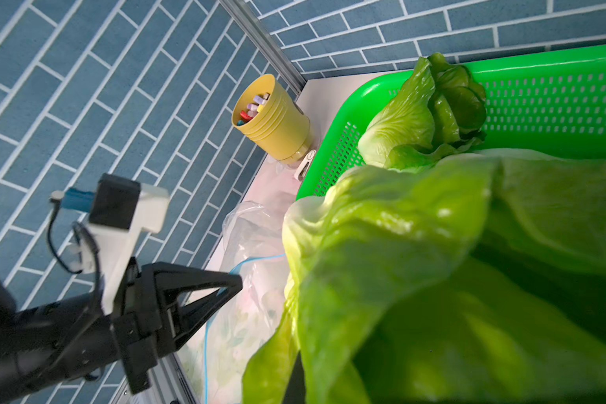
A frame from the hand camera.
Whats the length of the yellow cup at [278, 128]
Somewhere around 17.3 cm.
Measure the width of the yellow cup at [278, 128] from the image.
Roughly 10.2 cm.
Which is closest to the camera between the yellow cup at [278, 128] and the green basket at [585, 102]?
That's the green basket.
